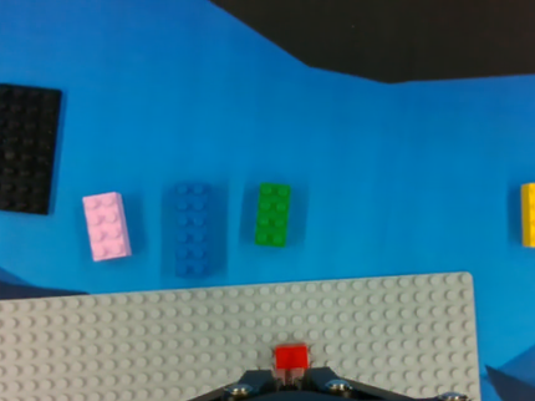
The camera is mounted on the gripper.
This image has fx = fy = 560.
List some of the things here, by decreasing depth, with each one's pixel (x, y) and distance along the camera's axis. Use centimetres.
blue lego brick: [190, 199], 28.8 cm
green lego brick: [274, 199], 28.2 cm
pink lego brick: [105, 216], 27.9 cm

